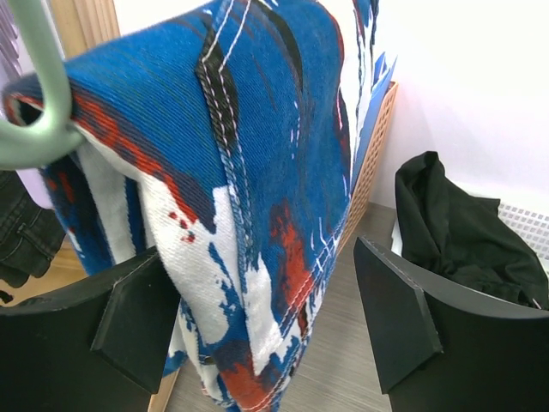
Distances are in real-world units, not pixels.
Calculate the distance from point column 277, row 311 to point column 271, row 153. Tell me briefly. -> I get 0.072 meters.
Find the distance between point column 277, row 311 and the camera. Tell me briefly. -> Roughly 0.149 meters from the viewpoint.
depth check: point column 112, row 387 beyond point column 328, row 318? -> No
